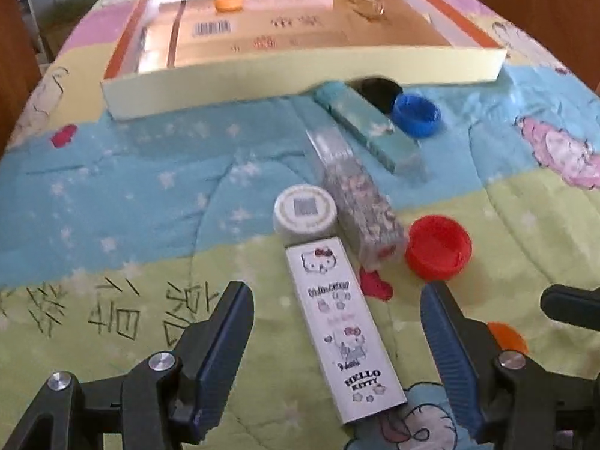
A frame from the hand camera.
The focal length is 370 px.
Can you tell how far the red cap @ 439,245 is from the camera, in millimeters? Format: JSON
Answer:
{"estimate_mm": 170}
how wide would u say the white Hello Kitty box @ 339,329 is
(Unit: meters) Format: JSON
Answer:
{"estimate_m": 0.025}
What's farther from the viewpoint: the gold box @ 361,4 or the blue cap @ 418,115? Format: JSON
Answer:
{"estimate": "gold box"}
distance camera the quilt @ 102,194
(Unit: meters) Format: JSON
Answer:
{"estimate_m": 0.171}
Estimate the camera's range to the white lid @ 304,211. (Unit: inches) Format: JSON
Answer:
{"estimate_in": 6.6}
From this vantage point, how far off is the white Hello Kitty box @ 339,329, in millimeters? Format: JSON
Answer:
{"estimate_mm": 133}
